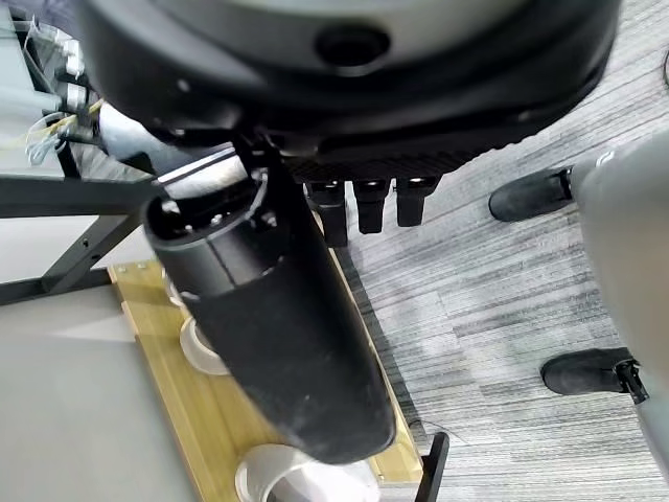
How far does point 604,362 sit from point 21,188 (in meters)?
0.767

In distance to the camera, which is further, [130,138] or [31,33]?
[31,33]

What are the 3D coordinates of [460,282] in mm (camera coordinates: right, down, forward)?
(248, 43, 610)

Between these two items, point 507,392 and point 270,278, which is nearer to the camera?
point 270,278

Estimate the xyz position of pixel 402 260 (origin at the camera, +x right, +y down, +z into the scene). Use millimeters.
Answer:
(146, 0, 652)

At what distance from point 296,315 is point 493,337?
62.9 centimetres

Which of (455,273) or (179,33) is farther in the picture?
(455,273)

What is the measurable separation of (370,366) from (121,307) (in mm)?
513

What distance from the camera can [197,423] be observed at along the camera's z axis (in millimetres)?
499

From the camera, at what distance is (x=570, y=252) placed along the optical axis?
1.711 feet

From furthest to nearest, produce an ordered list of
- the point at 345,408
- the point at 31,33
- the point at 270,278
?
the point at 31,33, the point at 345,408, the point at 270,278

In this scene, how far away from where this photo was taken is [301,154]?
0.063m

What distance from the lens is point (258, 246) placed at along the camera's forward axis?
6.2cm

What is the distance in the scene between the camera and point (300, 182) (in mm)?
80

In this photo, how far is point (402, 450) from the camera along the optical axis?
60.3 cm

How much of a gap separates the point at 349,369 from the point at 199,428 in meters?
0.525

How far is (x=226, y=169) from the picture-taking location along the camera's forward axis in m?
0.062

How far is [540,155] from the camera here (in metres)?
0.516

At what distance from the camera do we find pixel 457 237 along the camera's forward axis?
1.962 feet

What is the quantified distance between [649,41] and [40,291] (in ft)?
2.969

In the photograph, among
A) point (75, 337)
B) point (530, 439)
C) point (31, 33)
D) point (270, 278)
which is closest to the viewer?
point (270, 278)

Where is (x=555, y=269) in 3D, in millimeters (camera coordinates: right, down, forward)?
(381, 15, 537)

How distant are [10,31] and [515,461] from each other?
75.91 inches
